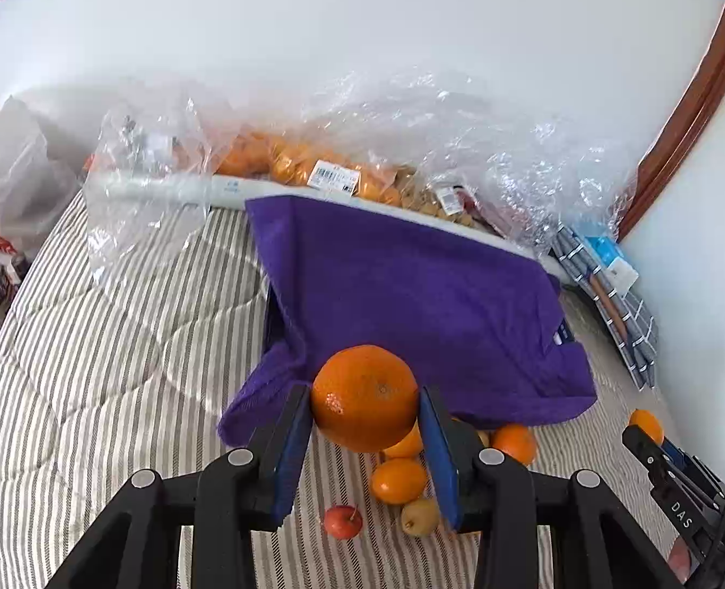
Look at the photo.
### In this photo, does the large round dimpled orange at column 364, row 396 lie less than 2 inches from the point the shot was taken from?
Nope

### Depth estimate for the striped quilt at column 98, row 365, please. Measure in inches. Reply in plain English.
Estimated at 7.3 inches.

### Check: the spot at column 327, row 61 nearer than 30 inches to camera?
Yep

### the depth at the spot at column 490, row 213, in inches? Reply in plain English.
16.4 inches.

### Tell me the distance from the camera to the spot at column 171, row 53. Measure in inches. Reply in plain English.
Its depth is about 11.9 inches.

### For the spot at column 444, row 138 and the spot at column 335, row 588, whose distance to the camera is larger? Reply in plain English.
The spot at column 444, row 138, by depth.

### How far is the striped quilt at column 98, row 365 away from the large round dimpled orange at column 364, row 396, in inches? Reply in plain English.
Around 8.4 inches, point to point.

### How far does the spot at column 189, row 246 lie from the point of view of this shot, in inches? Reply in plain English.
About 11.3 inches.

